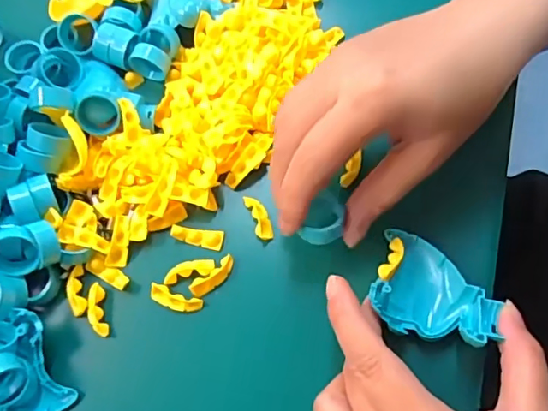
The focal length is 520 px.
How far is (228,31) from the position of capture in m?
0.336

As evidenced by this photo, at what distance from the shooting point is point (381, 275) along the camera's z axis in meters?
0.275

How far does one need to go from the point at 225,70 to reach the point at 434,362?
0.212 meters

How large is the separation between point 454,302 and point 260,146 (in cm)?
14.4

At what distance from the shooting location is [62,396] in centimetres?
27.6

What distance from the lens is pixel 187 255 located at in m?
0.308

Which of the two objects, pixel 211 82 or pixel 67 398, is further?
pixel 211 82

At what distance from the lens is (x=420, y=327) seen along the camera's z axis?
0.274 metres

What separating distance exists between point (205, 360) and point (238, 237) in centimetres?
7.2

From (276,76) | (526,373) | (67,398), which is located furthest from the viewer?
(276,76)

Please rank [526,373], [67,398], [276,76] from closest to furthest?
[526,373] → [67,398] → [276,76]

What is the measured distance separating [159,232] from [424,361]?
6.57 inches

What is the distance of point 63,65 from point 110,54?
1.18 inches

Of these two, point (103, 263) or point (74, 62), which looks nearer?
point (103, 263)

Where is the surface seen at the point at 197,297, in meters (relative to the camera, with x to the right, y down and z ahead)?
(-0.043, 0.052, 0.292)

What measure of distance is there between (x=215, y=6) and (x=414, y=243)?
204mm

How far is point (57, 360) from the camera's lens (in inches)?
11.24

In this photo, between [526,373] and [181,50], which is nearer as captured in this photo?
[526,373]

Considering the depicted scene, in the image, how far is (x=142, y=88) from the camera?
1.152 feet

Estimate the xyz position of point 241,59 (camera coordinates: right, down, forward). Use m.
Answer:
(-0.020, -0.093, 0.330)

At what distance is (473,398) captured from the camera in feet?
0.887

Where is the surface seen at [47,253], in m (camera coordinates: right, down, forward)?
(-0.123, 0.026, 0.284)

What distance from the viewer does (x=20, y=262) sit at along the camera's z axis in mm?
291
